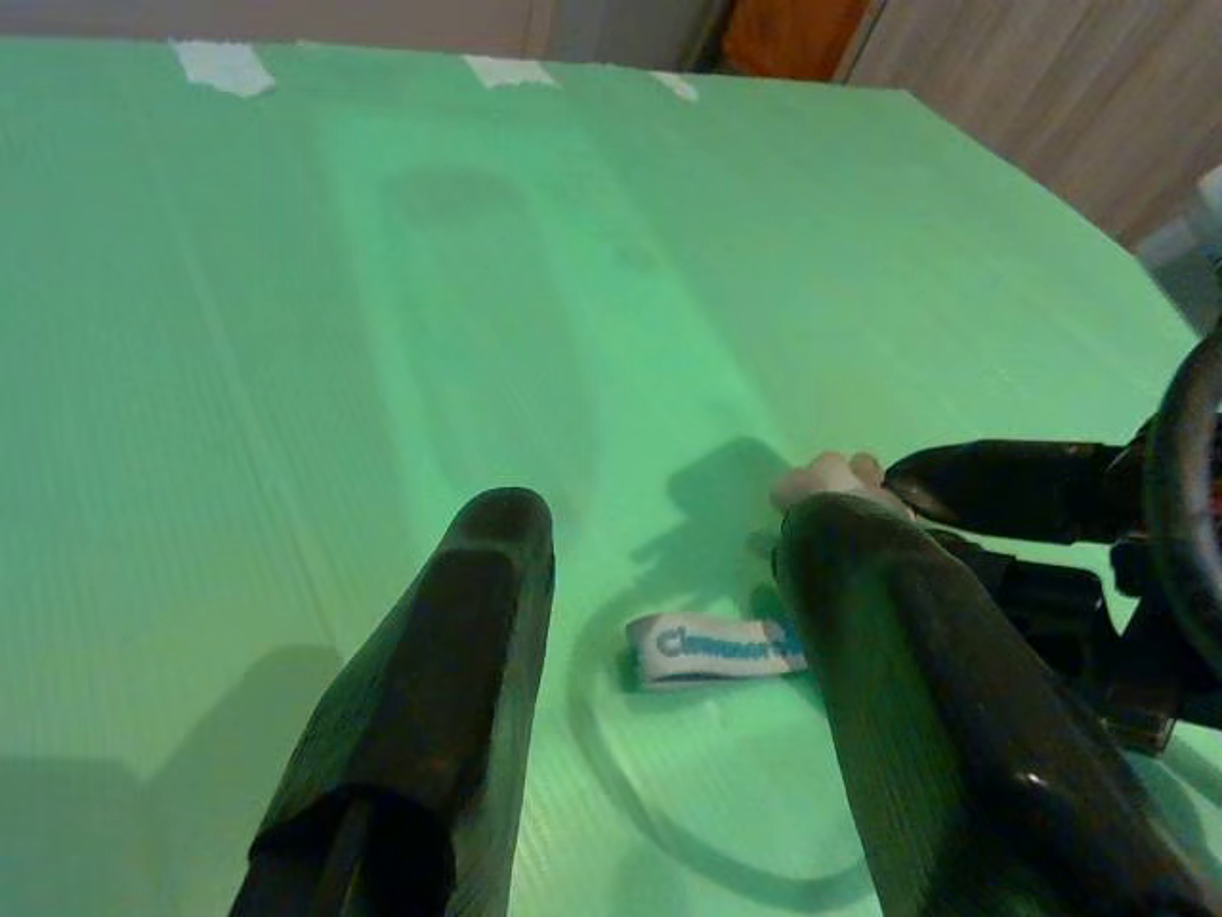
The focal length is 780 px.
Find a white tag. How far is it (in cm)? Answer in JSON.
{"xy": [684, 648], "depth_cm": 18.3}
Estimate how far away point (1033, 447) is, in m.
0.205
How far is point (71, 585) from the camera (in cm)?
16.6
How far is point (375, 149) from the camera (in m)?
0.318
